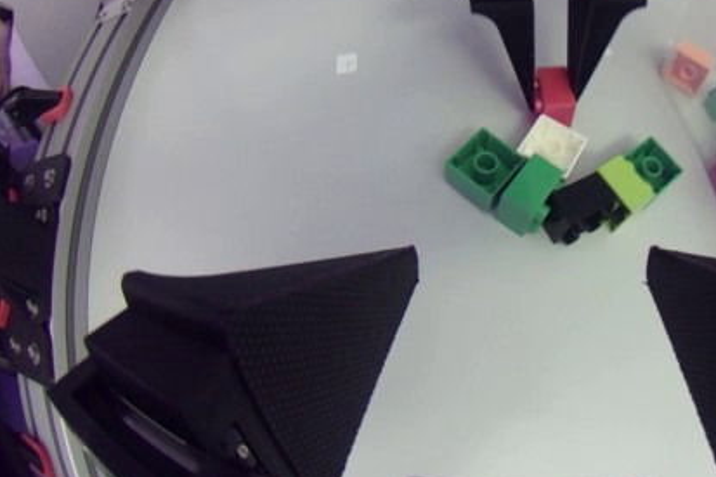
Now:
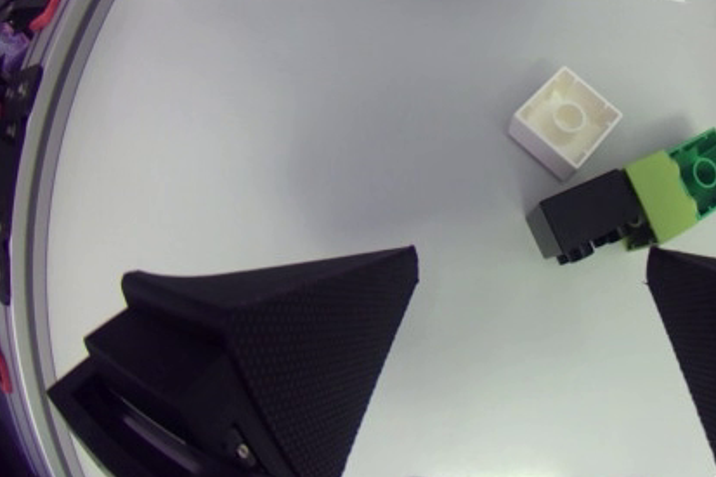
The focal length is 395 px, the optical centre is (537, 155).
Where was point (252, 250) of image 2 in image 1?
hidden
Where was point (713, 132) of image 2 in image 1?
[650, 139]
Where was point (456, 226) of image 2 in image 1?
[490, 236]
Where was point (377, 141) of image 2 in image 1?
[417, 188]
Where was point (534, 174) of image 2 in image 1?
hidden
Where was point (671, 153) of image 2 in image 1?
[626, 157]
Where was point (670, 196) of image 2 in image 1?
[632, 185]
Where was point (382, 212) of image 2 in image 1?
[433, 236]
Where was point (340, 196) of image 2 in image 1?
[398, 231]
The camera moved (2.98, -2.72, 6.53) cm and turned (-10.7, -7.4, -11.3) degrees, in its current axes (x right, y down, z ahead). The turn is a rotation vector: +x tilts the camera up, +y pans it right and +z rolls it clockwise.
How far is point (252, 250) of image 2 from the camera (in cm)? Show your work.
Match in image 1: hidden, so can't triangulate
Depth ≈ 13.2 cm
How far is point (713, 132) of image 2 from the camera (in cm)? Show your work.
Match in image 1: (650, 139)
Lens distortion: too large to triangulate
Depth ≈ 16.3 cm
